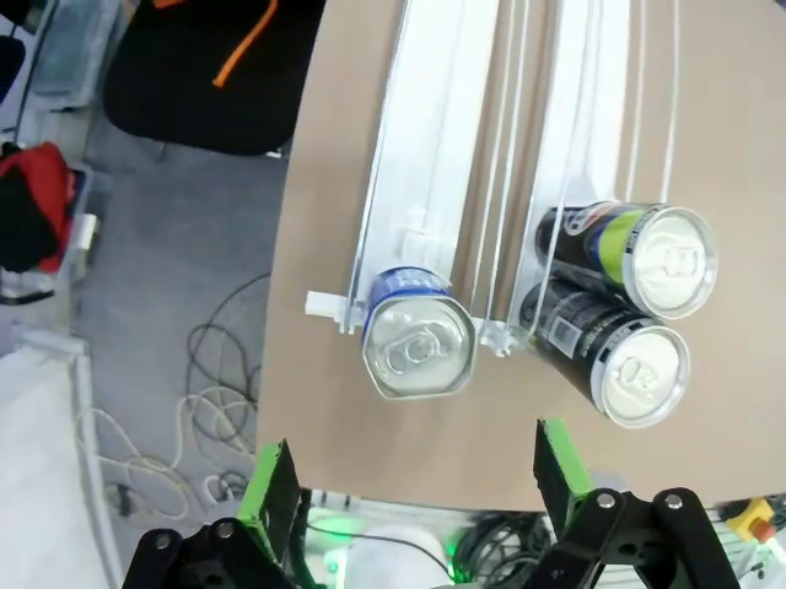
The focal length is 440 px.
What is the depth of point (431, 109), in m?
0.298
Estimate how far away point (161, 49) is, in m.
0.691
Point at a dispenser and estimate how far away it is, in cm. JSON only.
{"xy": [430, 147], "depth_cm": 30.3}
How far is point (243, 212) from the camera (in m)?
1.187
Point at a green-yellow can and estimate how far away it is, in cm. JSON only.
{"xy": [639, 252], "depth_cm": 18.4}
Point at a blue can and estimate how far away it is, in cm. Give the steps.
Position in the image: (418, 338)
Edge pixels: (364, 332), (474, 332)
Apparent size = 474 - 364 = 110 px
True size: about 4.7 cm
Depth = focal length * true size / apparent size = 440 * 4.7 / 110 = 18.8 cm
